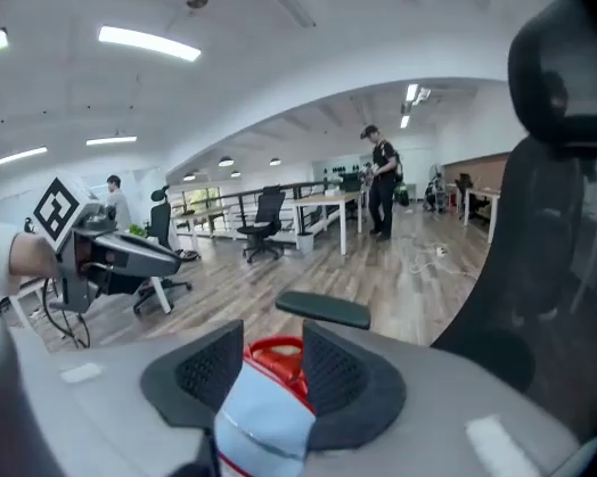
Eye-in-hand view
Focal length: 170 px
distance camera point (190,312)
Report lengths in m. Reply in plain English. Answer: Estimated at 1.37 meters.
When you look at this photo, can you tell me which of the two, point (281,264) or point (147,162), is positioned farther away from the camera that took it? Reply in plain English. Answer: The farther one is point (147,162).
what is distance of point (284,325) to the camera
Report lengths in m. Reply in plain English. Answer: Maybe 1.24 meters.
